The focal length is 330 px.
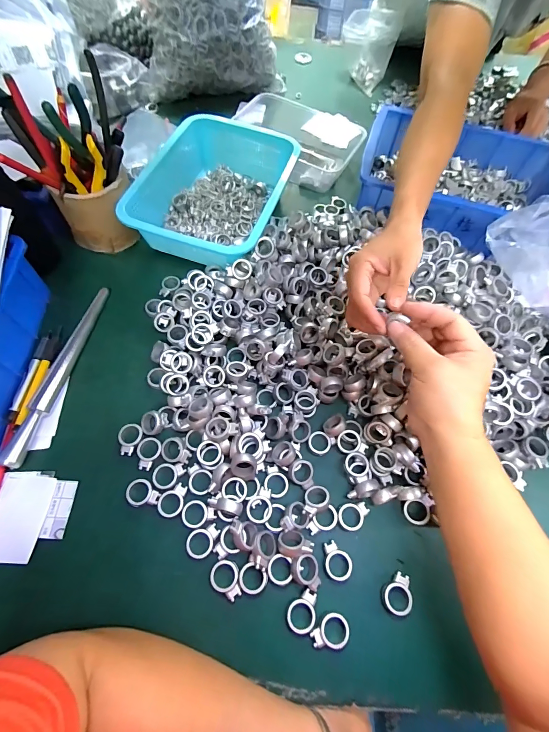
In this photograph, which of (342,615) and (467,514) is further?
(342,615)

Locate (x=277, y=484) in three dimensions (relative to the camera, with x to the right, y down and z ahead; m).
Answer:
(0.003, 0.126, 0.348)

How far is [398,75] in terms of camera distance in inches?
29.14

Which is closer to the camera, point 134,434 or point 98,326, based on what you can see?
point 134,434

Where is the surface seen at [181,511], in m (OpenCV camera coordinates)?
(-0.095, 0.147, 0.330)

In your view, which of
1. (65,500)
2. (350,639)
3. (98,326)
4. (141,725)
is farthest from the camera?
(98,326)

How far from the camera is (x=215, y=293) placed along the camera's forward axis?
432 millimetres

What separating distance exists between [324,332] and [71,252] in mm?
400

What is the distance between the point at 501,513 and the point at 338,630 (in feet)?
0.590

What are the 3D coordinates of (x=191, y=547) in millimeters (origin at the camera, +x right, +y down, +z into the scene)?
(-80, 177, 316)

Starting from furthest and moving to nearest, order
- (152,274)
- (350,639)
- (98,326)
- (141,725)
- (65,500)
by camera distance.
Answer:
(152,274), (98,326), (65,500), (350,639), (141,725)

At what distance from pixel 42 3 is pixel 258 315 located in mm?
499

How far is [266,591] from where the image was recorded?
1.010ft

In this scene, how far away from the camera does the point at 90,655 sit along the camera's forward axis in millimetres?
228

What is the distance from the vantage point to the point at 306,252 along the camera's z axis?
1.523 ft

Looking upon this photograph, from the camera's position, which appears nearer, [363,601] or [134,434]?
[363,601]

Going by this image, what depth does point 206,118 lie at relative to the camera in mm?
536

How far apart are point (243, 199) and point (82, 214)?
234 millimetres

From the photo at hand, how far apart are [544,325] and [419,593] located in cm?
37.6

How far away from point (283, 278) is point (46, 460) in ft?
1.167

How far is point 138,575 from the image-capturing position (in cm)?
31.3

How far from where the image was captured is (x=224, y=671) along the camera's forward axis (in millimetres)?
264

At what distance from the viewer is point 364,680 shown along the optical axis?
0.284 m
